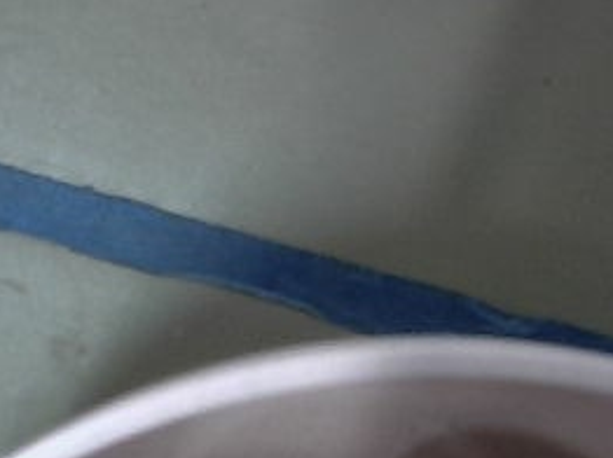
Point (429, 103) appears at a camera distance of 16 cm.
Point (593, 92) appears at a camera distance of 17 cm.
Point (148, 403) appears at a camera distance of 15 cm.
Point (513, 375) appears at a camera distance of 15 cm.
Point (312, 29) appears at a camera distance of 16 cm.
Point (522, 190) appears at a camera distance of 17 cm.
